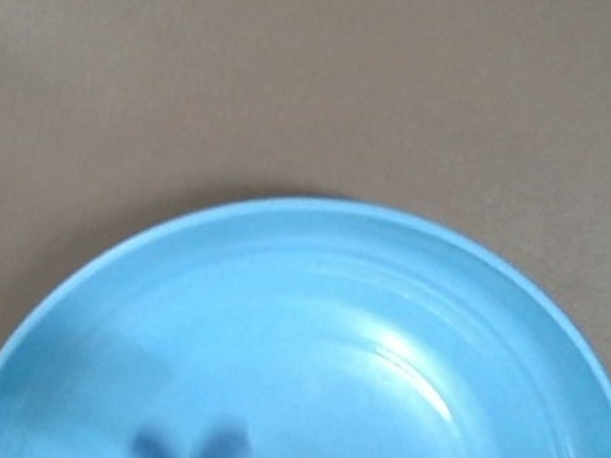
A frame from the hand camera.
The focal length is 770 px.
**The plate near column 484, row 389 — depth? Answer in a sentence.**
Measured from the camera, the plate near column 484, row 389 is 23.4 cm away.

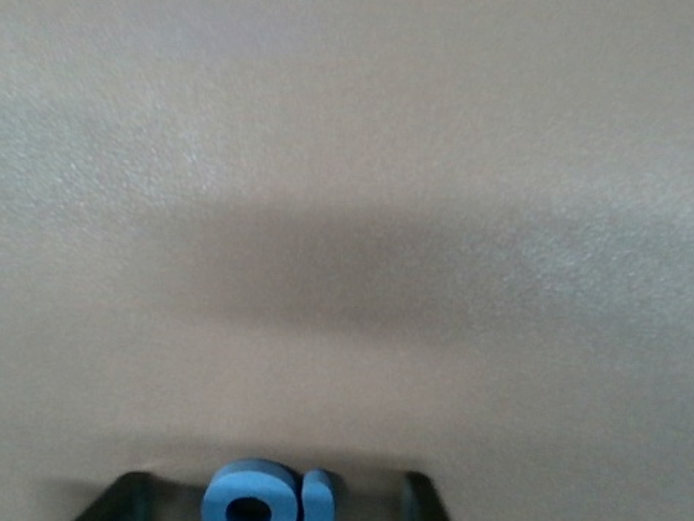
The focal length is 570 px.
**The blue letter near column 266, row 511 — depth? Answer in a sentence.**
Measured from the camera, the blue letter near column 266, row 511 is 14.3 cm away.

